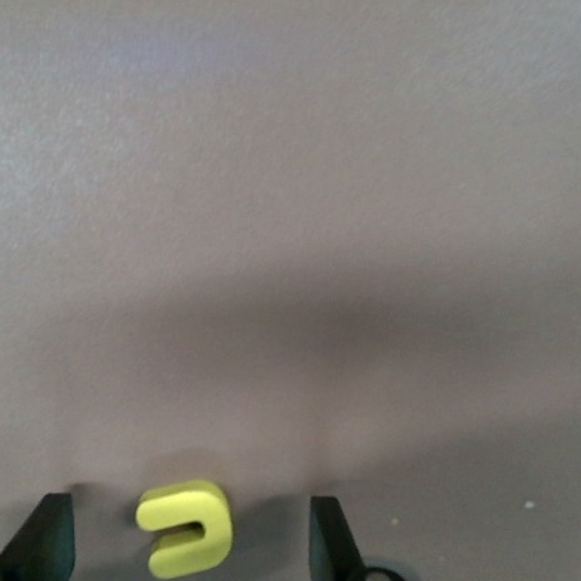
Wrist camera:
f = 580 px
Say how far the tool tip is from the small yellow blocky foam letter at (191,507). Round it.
1cm
